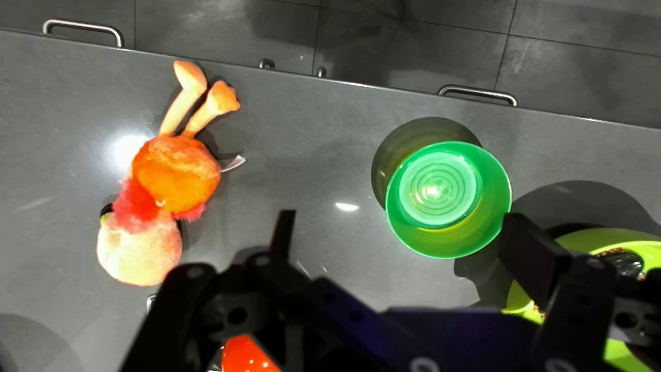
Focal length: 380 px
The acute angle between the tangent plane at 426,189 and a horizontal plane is 3 degrees.
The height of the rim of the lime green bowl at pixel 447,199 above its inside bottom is 0.040 m.
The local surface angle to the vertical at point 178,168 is 63 degrees.
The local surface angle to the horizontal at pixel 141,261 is 21 degrees.
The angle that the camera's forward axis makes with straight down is 16 degrees.
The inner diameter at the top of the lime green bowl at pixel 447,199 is 0.112 m.
